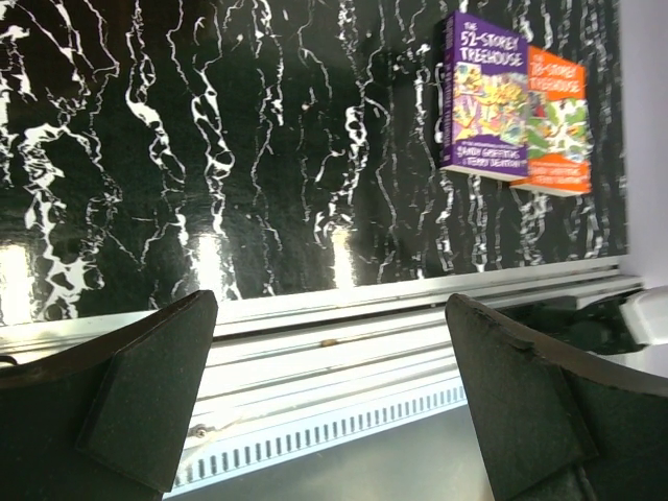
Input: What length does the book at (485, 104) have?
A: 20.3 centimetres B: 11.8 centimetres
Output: A
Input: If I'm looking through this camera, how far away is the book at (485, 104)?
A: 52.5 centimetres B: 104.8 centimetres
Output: A
